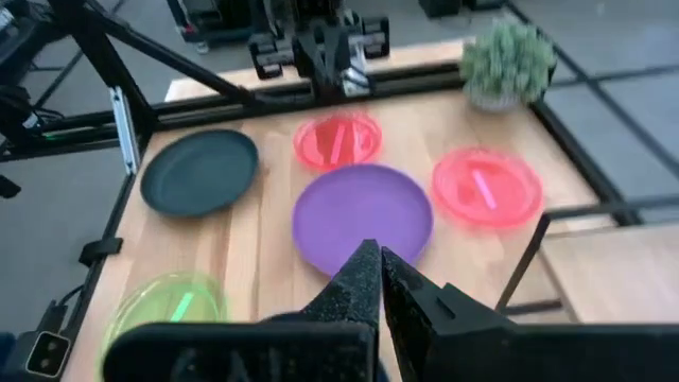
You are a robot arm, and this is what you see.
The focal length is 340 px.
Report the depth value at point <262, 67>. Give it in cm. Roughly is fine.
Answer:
Roughly 46cm.
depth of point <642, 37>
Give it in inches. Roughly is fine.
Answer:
Roughly 86in.
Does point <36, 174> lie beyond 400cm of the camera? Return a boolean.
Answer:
False
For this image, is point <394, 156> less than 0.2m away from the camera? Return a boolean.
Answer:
False
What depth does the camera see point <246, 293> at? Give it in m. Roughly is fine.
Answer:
Roughly 0.44m.
